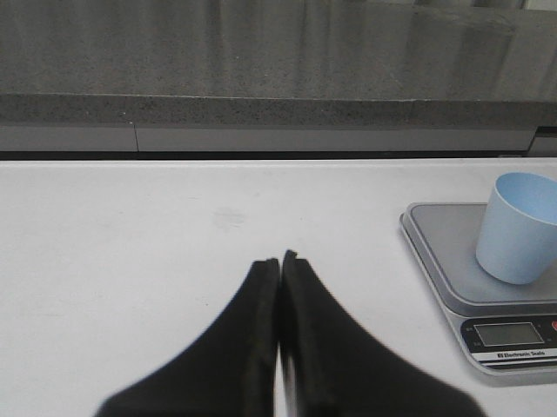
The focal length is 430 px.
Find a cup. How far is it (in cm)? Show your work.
Location: (517, 242)
Opposite edges: (516, 172), (516, 283)
Span in pixels = 283 − 172 = 111 px
True span ≈ 10.0 cm
Distance = focal length × true span ÷ span in pixels = 430 × 10.0 ÷ 111 = 38.7 cm
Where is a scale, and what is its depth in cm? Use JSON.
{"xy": [503, 323], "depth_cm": 37.7}
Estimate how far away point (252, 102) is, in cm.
53.2
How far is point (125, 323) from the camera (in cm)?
36.2
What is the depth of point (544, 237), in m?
0.348
